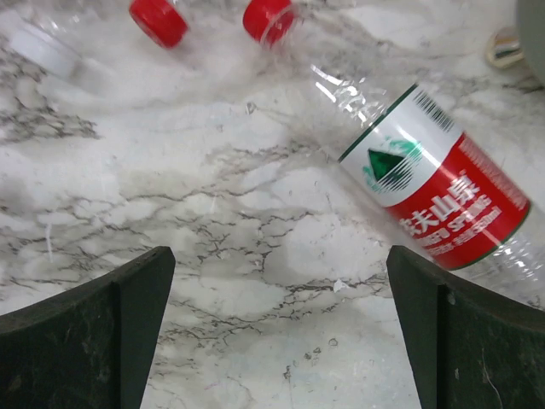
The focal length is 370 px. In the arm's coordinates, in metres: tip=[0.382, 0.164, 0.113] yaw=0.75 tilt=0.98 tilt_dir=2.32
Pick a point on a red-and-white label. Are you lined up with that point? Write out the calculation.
Red-and-white label: pixel (429, 175)
Spot straight below the gripper: (282, 250)
Offset right in the picture ~ 0.076 m
Offset up in the picture ~ 0.038 m
Picture right, in the arm's axes = (cos(yaw), sin(yaw)) = (cos(0.75), sin(0.75)) = (0.732, 0.682)
Picture up, in the arm's axes = (-sin(yaw), cos(yaw)) = (-0.682, 0.732)
Move = offset right * picture right + offset up * picture up = 0.076 * (0.732, 0.682) + 0.038 * (-0.682, 0.732) = (0.030, 0.080) m
Target = tip + move = (0.382, 0.164) + (0.030, 0.080) = (0.412, 0.244) m
Distance to move = sqrt(0.030**2 + 0.080**2) = 0.085 m
Lined up (within 0.02 m)? 0.085 >= 0.02, so no
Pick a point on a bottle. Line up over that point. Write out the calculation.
Bottle: pixel (381, 127)
Spot straight below the gripper: (282, 250)
Offset right in the picture ~ 0.052 m
Offset up in the picture ~ 0.063 m
Picture right, in the arm's axes = (cos(yaw), sin(yaw)) = (cos(0.75), sin(0.75)) = (0.732, 0.682)
Picture up, in the arm's axes = (-sin(yaw), cos(yaw)) = (-0.682, 0.732)
Move = offset right * picture right + offset up * picture up = 0.052 * (0.732, 0.682) + 0.063 * (-0.682, 0.732) = (-0.005, 0.082) m
Target = tip + move = (0.382, 0.164) + (-0.005, 0.082) = (0.377, 0.246) m
Distance to move = sqrt((-0.005)**2 + 0.082**2) = 0.082 m
Lined up to begin with (within 0.02 m)? 0.082 >= 0.02, so no
